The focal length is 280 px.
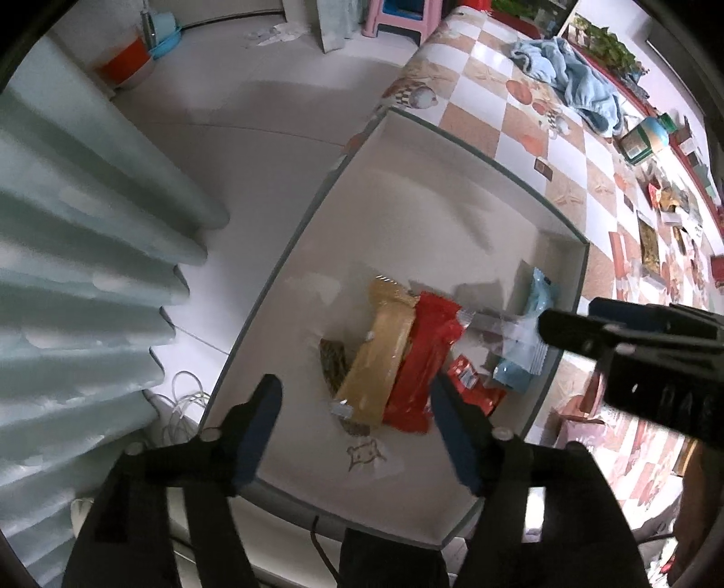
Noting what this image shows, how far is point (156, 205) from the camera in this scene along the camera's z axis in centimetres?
52.5

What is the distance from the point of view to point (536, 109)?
9.16 inches

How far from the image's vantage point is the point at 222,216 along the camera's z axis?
77.2 centimetres

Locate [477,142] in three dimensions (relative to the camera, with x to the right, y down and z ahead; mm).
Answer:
(121, -165, 223)

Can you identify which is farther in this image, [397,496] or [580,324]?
[397,496]

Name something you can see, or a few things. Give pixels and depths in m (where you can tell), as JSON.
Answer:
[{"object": "gold packet", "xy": [380, 358], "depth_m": 0.175}, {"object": "shallow white box", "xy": [430, 217], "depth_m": 0.208}, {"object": "pale ribbed curtain", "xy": [82, 253]}, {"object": "red packet", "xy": [426, 358], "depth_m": 0.180}]

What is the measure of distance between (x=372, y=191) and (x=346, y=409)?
16.3cm

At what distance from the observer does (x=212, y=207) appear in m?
0.710

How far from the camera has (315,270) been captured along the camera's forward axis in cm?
20.1

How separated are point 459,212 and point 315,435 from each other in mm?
209

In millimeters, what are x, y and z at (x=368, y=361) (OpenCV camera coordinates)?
(8, 33, 174)

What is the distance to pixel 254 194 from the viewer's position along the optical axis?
820 mm

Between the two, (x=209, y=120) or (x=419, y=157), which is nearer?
(x=419, y=157)

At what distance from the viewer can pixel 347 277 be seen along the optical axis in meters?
0.201

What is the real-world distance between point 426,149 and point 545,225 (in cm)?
12.8

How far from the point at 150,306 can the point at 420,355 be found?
0.836 metres

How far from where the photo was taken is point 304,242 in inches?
7.41

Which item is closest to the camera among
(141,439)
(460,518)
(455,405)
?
(455,405)
